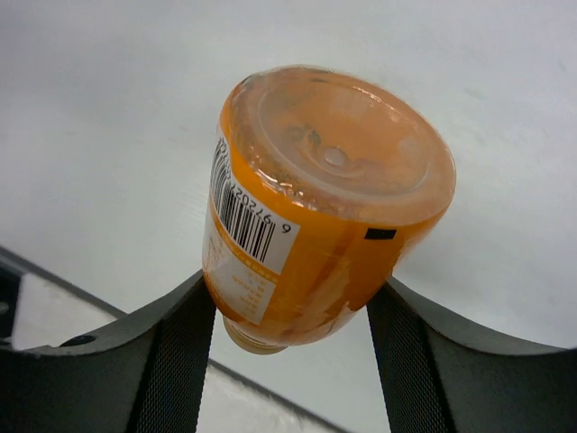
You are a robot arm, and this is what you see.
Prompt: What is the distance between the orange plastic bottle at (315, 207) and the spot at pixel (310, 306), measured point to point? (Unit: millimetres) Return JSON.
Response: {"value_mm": 36}

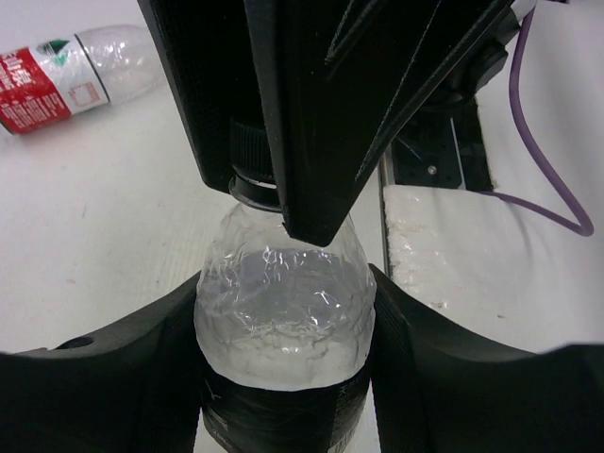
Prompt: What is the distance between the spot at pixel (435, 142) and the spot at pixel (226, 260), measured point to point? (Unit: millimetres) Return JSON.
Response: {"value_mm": 365}

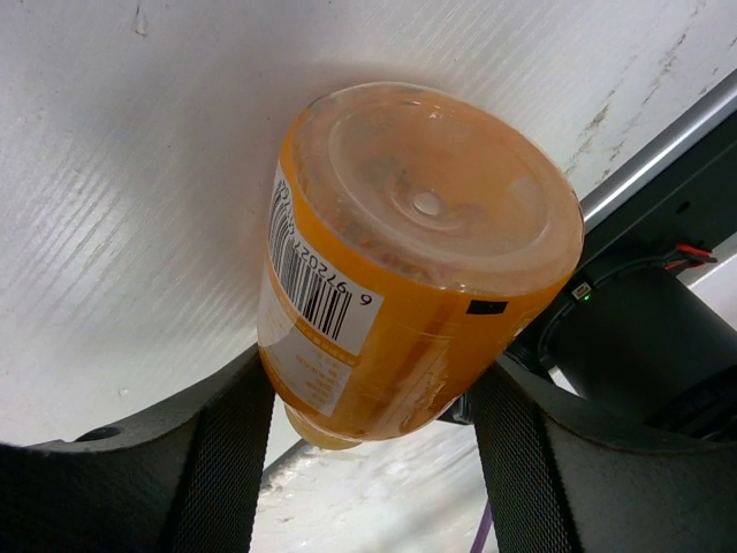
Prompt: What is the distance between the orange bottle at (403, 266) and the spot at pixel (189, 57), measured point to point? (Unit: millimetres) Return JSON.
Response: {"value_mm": 65}

